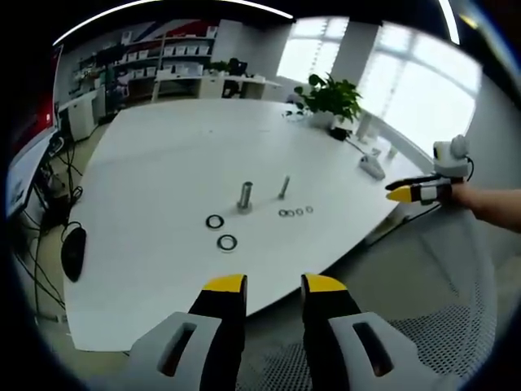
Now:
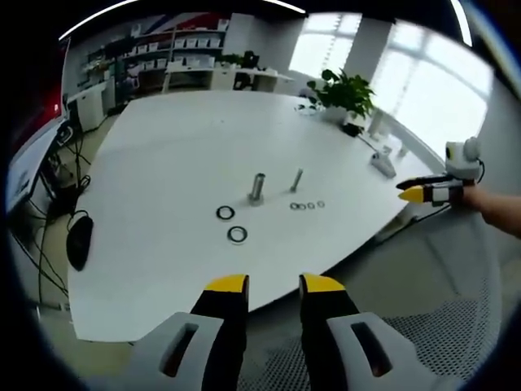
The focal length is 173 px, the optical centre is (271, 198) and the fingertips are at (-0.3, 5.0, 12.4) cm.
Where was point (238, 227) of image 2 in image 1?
[227, 235]
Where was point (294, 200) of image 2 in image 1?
[282, 207]
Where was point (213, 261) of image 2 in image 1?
[204, 270]
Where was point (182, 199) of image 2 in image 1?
[172, 209]
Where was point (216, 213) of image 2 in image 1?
[205, 222]
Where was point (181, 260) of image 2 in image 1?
[172, 269]
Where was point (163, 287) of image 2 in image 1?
[155, 296]
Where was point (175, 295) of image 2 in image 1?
[167, 303]
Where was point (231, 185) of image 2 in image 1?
[220, 193]
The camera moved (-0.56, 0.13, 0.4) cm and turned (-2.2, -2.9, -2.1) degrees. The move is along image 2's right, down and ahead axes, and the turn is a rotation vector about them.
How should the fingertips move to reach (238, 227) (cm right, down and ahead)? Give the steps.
Match in image 1: (227, 235)
Lens distortion: small
Without the rotation = (227, 235) rotated by (2.2, 2.9, 2.1) degrees = (235, 226)
Parallax in x = 235 - 238 = -3 px, too small to triangulate
Depth by eye ≈ 29.9 cm
Right of the camera ≈ -5.9 cm
Down from the camera ≈ 5.0 cm
From the fingertips = (right, down, depth) - fingertips = (-5.9, 5.0, 29.9) - (-0.3, 5.0, 12.4) = (-5.6, 0.0, 17.5) cm
Between the fingers? no
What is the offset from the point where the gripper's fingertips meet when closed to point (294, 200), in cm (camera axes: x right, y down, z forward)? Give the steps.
Match in image 1: (282, 207)
Lens distortion: small
Without the rotation = (282, 207) rotated by (2.2, 2.9, 2.1) degrees = (291, 201)
Parallax in x = 291 - 294 = -3 px, too small to triangulate
Depth by eye ≈ 38.0 cm
Right of the camera = (x - centre x) * depth / focal length = (294 - 271) * 38.0 / 173 = 5.1 cm
Down from the camera = (y - centre y) * depth / focal length = (200 - 198) * 38.0 / 173 = 0.4 cm
From the fingertips = (right, down, depth) - fingertips = (5.1, 0.4, 38.0) - (-0.3, 5.0, 12.4) = (5.4, -4.6, 25.6) cm
Between the fingers? no
